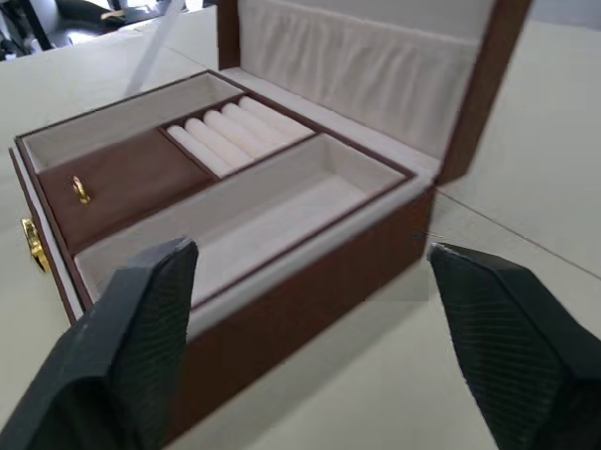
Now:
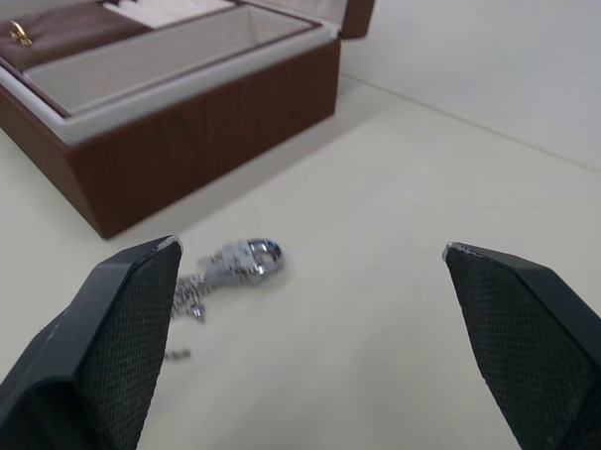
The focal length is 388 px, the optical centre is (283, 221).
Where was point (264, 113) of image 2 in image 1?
[342, 289]
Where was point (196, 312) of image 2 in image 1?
out of view
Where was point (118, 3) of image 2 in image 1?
[185, 126]
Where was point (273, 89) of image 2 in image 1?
[354, 263]
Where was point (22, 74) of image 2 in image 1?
[72, 261]
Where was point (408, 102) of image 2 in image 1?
[520, 241]
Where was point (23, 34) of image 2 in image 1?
[82, 192]
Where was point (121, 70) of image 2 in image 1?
[179, 237]
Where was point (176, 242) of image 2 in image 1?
on the gripper
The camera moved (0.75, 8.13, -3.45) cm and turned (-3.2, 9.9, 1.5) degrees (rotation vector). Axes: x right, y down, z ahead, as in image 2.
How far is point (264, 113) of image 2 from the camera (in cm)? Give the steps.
Same point in image 1: (342, 289)
Lens distortion: small
Without the rotation = (342, 289) rotated by (3.2, -9.9, -1.5) degrees = (276, 266)
Shift in y = 266 - 113 = 153 px
Pixels from centre = 266 - 221 = 45 px
Depth = (focal length * move down - pixels from centre * move ahead) / shift = (388 * 8.13 - 45 * (-3.45)) / 153 = (3154.44 - (-155.25)) / 153 = 3309.69 / 153 = 21.6 cm
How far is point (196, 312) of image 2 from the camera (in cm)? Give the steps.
Same point in image 1: out of view, so can't triangulate
Depth by eye ≈ 15.0 cm
